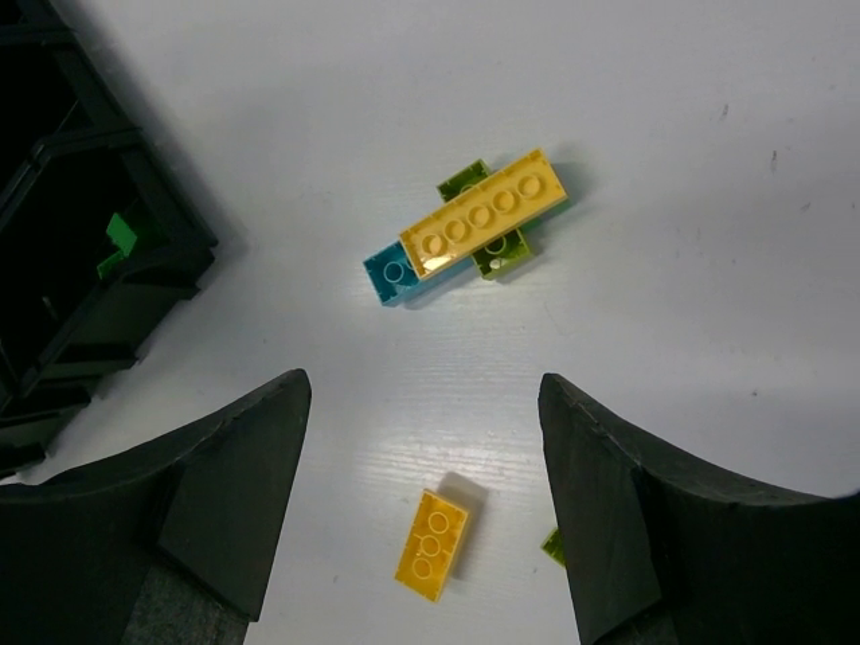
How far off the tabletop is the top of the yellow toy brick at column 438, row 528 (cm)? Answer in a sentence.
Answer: The top of the yellow toy brick at column 438, row 528 is 2.1 cm above the tabletop.
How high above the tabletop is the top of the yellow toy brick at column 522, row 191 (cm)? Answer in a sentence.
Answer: The top of the yellow toy brick at column 522, row 191 is 3.4 cm above the tabletop.
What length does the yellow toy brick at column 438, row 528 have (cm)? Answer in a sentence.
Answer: The physical length of the yellow toy brick at column 438, row 528 comes to roughly 6.2 cm.
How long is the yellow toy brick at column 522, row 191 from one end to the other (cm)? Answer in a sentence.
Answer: Measured along its longest side, the yellow toy brick at column 522, row 191 is about 9.5 cm.
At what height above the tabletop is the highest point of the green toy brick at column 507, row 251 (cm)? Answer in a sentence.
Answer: The top of the green toy brick at column 507, row 251 is 2.2 cm above the tabletop.
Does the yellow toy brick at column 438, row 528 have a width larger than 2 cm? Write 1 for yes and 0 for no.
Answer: 1
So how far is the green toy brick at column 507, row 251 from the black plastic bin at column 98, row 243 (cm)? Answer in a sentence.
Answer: The actual distance between the green toy brick at column 507, row 251 and the black plastic bin at column 98, row 243 is close to 36.5 cm.
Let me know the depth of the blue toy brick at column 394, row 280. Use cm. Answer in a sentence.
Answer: The blue toy brick at column 394, row 280 appears at a camera distance of 33.1 cm.
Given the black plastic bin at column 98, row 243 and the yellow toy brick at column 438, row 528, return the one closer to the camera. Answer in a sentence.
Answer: In the depth comparison of the black plastic bin at column 98, row 243 and the yellow toy brick at column 438, row 528, the closer one is the yellow toy brick.
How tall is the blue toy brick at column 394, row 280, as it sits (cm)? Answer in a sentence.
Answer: As it sits, the blue toy brick at column 394, row 280 is 2.6 cm tall.
